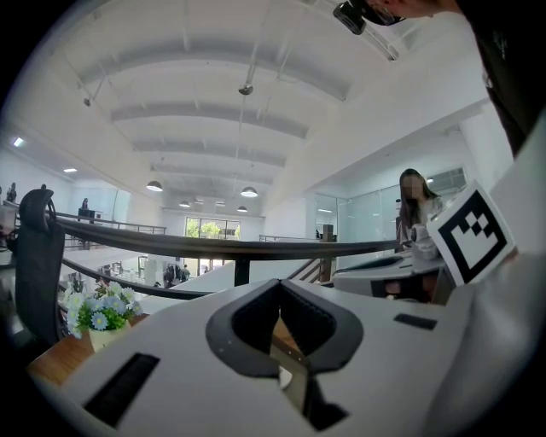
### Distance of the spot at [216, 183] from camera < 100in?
no

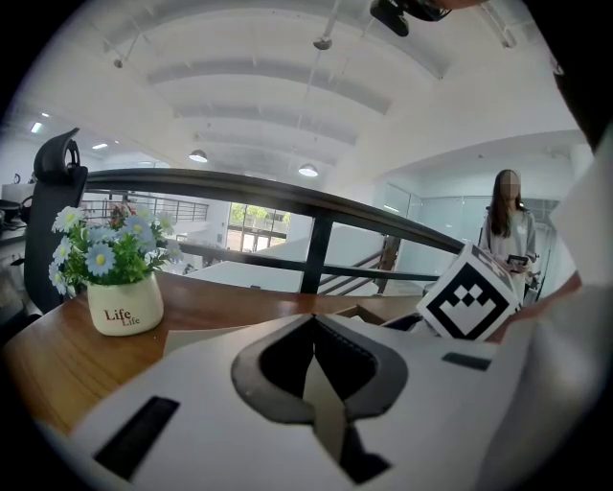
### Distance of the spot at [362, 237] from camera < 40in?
no

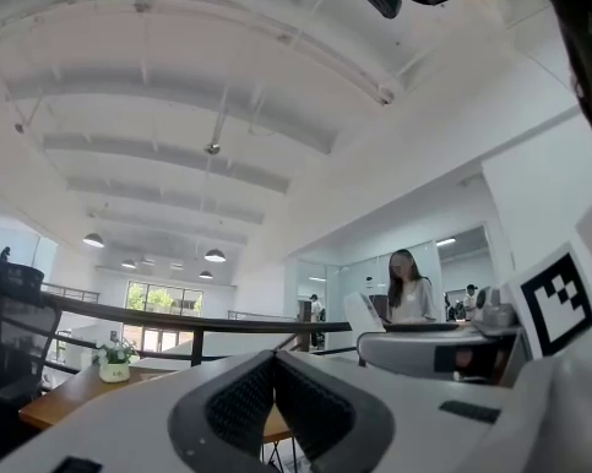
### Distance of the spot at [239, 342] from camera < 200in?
yes

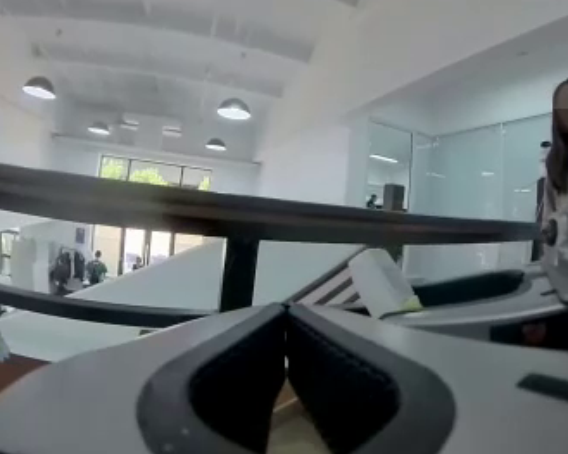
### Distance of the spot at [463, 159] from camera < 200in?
yes

